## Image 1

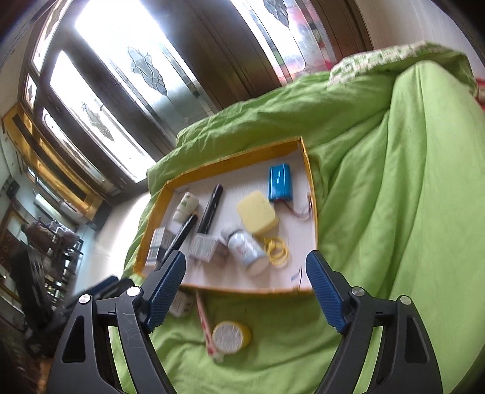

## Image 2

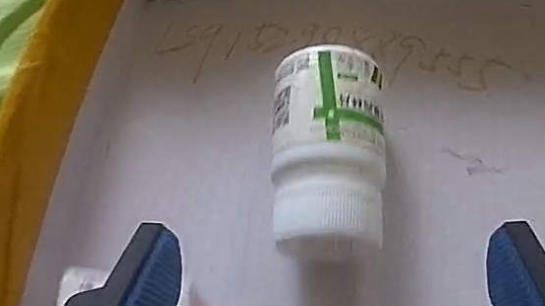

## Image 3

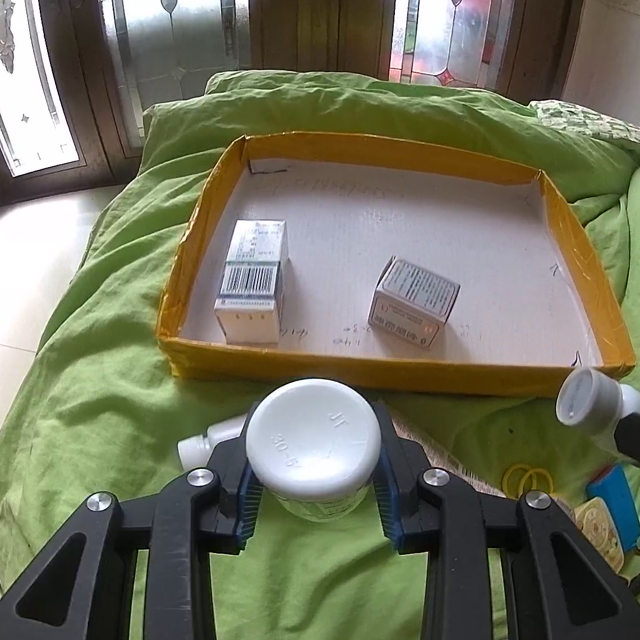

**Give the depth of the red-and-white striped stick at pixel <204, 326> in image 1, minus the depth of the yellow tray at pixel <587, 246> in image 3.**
-1.3 in

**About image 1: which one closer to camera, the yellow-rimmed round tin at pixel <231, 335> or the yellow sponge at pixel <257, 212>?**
the yellow-rimmed round tin

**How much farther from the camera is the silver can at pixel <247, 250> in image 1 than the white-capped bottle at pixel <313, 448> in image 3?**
5.4 in

